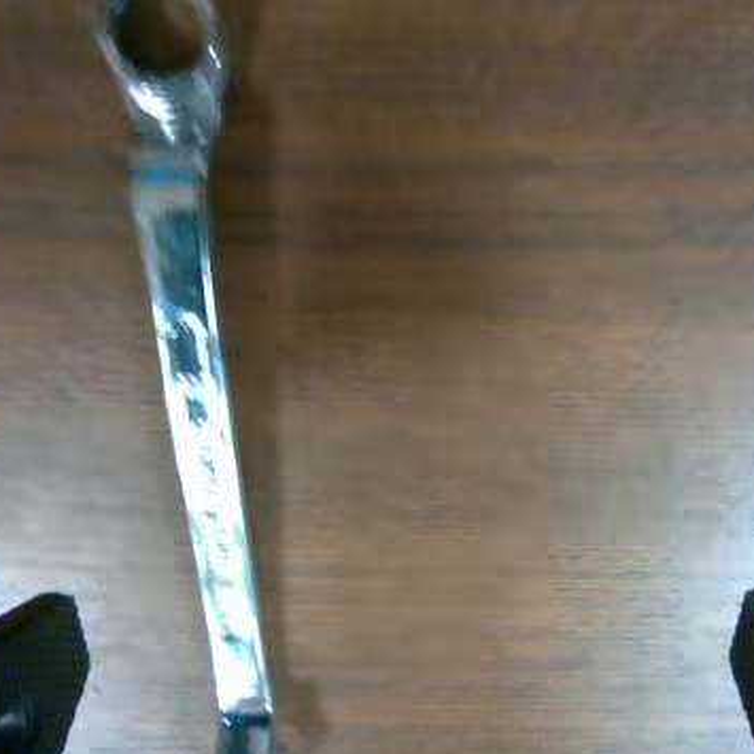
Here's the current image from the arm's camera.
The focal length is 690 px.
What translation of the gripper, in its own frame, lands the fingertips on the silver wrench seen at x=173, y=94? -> 36 mm to the left, 66 mm up, 43 mm forward
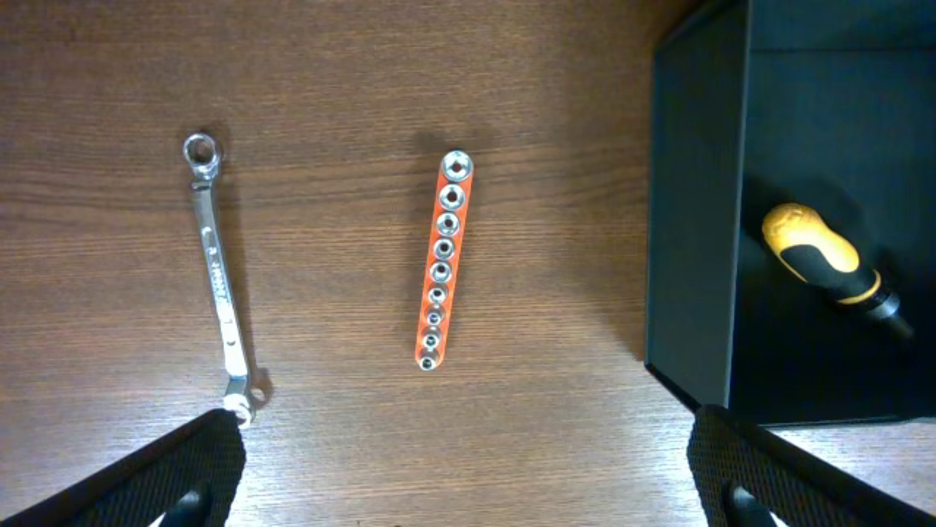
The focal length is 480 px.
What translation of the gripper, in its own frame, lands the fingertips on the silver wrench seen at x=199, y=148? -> 149 mm to the left, 15 mm up, 191 mm forward
